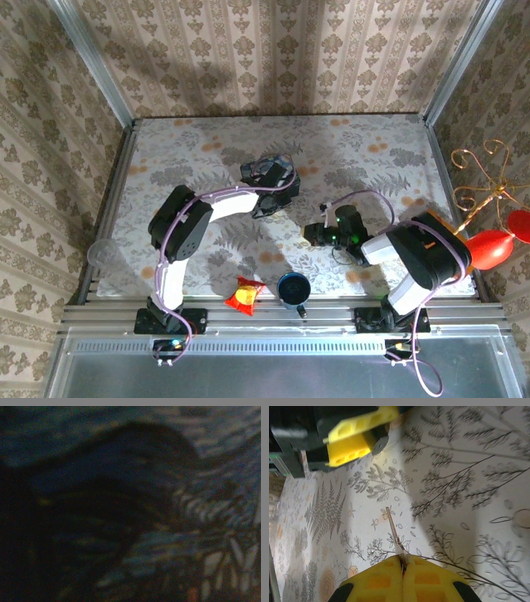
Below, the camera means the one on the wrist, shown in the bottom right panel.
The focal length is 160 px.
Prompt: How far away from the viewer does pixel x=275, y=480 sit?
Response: I'd estimate 59 cm.

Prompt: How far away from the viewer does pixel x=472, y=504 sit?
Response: I'd estimate 9 cm.

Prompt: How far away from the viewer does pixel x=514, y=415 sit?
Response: I'd estimate 8 cm.

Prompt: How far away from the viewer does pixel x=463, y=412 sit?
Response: I'd estimate 11 cm.

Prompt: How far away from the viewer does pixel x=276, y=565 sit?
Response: I'd estimate 37 cm.

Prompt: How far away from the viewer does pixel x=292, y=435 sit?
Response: I'd estimate 8 cm.

